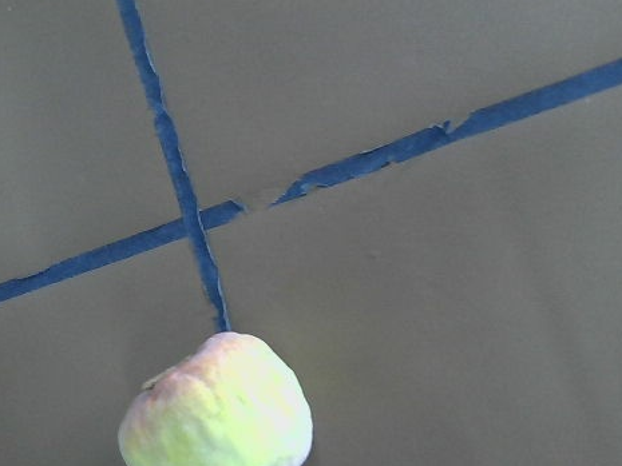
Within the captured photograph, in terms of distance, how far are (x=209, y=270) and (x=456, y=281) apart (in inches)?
4.63

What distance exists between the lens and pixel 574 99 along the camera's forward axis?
0.266 meters

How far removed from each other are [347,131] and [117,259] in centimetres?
13.5

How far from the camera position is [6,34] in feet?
1.105

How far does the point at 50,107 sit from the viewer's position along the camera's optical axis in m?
0.329

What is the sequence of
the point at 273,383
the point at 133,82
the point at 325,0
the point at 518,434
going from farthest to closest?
the point at 133,82 > the point at 325,0 > the point at 518,434 > the point at 273,383

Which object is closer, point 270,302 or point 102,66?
point 270,302

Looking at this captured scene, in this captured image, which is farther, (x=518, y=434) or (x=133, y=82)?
(x=133, y=82)

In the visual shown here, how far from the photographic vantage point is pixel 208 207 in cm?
30.5

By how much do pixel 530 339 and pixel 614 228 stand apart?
57 mm

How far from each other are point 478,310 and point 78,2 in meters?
0.256

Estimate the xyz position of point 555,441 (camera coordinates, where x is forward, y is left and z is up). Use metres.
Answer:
(0.263, -0.103, -0.088)

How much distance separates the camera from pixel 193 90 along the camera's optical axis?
12.13 inches

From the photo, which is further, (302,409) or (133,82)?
(133,82)

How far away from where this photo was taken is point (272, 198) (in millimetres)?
297

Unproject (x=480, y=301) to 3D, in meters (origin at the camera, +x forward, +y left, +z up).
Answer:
(0.273, -0.074, -0.030)

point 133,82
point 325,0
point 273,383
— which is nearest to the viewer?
point 273,383

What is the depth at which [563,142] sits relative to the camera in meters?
0.266

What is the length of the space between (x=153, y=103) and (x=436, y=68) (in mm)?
139

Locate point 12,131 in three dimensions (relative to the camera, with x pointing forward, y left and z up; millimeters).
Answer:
(334, 164, 56)

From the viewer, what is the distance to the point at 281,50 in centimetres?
29.8

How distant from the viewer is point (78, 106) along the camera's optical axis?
32.4 cm
